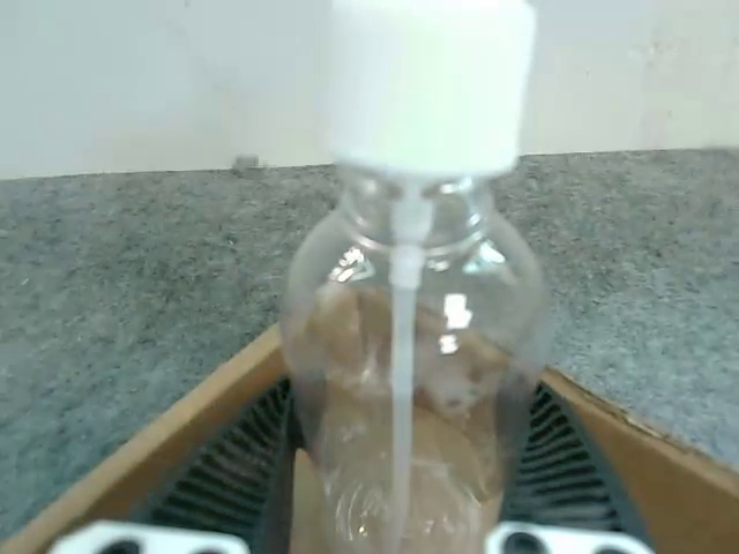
Question: Report the point-to-point distance between the spot at (207,519) and the spot at (687,343).
[A] 79.4 cm
[B] 37.1 cm
[C] 17.4 cm
Answer: [C]

Question: Report the point-to-point distance between the spot at (117,457) and the spot at (718,248).
[A] 23.5 cm
[B] 14.1 cm
[C] 8.4 cm
Answer: [A]

Question: Report the point-to-point distance between the spot at (44,204) and the spot at (275,457).
[A] 21.0 cm
[B] 45.3 cm
Answer: [A]

